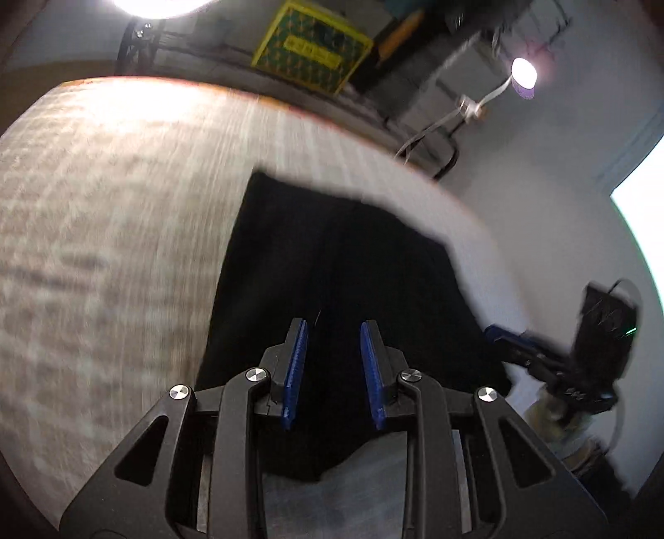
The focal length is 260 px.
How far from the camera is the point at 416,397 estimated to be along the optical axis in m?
0.066

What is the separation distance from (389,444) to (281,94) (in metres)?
1.277

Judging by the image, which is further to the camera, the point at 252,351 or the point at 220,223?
the point at 220,223

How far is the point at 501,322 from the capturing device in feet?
1.294

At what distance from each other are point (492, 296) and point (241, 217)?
1.536 feet

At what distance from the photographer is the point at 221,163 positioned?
22.0 centimetres

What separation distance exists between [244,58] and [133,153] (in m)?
0.740

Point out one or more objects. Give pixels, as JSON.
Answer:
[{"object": "black garment", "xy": [332, 257]}, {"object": "pale checked tablecloth", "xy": [104, 207]}, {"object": "small lamp", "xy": [524, 73]}]

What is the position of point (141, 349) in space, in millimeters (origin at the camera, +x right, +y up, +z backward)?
(-109, -48, -110)

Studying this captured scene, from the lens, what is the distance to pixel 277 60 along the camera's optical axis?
60.4 centimetres

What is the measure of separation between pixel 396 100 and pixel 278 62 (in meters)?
0.408

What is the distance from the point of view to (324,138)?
364 millimetres

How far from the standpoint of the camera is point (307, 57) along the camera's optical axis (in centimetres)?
61.3

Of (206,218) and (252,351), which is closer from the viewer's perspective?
(252,351)

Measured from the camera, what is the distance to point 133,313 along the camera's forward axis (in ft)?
0.383

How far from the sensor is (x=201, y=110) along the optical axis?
25.1 centimetres

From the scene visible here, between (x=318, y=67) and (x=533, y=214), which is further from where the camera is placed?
(x=533, y=214)

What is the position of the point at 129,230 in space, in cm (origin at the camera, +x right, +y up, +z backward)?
(-14.4, 2.6, -13.9)
